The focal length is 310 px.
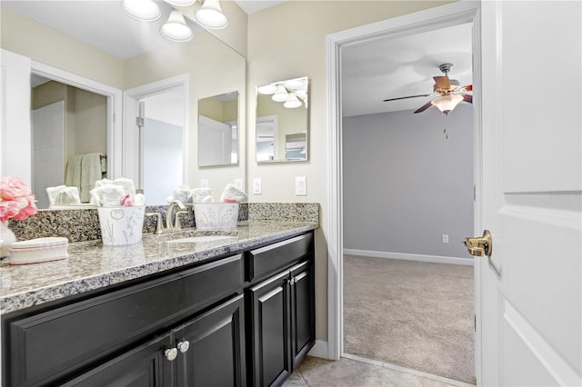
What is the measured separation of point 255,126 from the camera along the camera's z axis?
87.4 inches

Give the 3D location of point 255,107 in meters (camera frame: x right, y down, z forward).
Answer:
(-0.25, -0.61, 2.22)

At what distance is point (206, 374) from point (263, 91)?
174cm

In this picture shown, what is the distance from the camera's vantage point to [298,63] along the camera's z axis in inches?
81.7

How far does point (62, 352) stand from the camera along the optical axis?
2.15 feet

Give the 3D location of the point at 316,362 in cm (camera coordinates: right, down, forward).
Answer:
(16, 104, 192)

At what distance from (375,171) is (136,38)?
4195 millimetres

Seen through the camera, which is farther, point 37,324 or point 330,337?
point 330,337

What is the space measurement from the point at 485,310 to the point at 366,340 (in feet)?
5.12

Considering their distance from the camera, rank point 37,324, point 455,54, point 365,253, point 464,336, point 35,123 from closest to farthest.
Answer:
point 37,324 → point 35,123 → point 464,336 → point 455,54 → point 365,253

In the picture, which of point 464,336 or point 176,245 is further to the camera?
point 464,336

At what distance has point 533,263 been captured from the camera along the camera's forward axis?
0.52 m

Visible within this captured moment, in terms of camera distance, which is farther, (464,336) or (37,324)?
(464,336)

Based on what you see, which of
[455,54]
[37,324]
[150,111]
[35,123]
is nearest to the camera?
[37,324]

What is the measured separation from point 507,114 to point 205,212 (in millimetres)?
1461

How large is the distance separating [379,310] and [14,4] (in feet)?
9.74

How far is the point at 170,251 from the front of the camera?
102cm

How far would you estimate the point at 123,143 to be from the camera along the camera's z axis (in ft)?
4.59

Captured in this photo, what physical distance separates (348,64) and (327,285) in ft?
7.59

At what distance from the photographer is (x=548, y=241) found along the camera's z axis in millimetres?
462

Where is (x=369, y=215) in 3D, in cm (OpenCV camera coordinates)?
(129, 37, 516)

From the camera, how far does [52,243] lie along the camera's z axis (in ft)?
2.91

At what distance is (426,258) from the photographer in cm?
473
